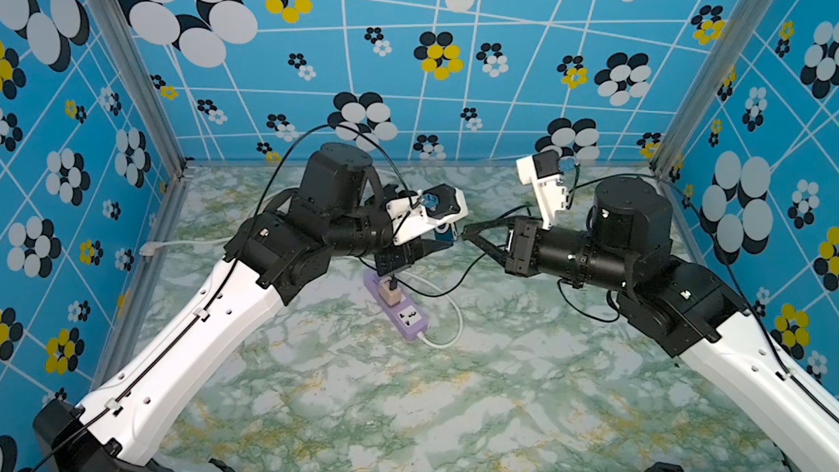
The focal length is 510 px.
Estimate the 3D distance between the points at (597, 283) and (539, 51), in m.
0.642
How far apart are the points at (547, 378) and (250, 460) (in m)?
0.521
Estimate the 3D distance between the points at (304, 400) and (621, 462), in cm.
52.7
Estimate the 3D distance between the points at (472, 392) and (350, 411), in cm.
21.5
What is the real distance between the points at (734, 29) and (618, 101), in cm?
24.4
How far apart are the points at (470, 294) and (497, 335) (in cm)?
9.4
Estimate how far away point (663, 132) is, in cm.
119.6
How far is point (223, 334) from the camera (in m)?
0.445
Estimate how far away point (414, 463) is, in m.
0.810
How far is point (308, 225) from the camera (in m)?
0.523
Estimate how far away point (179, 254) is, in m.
1.068
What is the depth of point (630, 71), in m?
1.073
